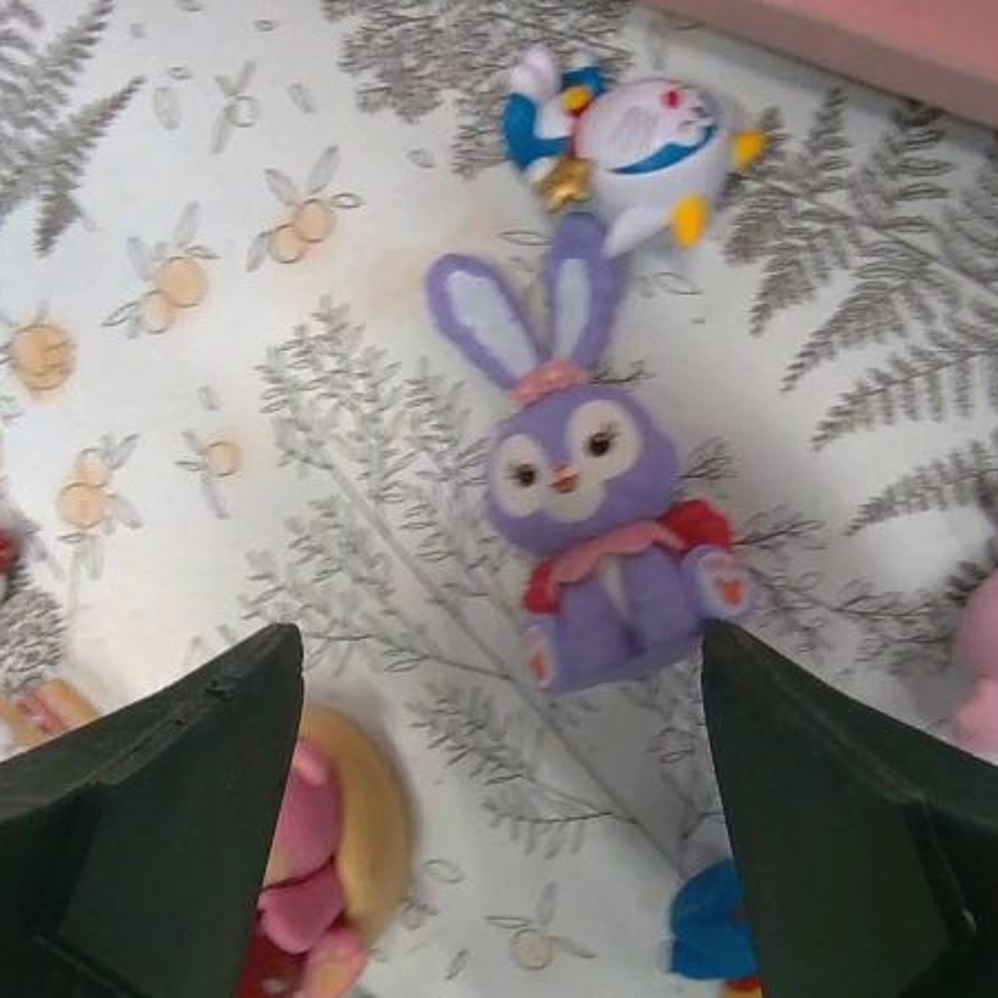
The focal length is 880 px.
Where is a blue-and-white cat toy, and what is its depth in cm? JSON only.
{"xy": [650, 150], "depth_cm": 15.0}
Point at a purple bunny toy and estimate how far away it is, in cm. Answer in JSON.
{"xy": [635, 565], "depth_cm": 15.1}
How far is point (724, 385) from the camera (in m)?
0.175
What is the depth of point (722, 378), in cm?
17.5
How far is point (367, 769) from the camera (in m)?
0.191
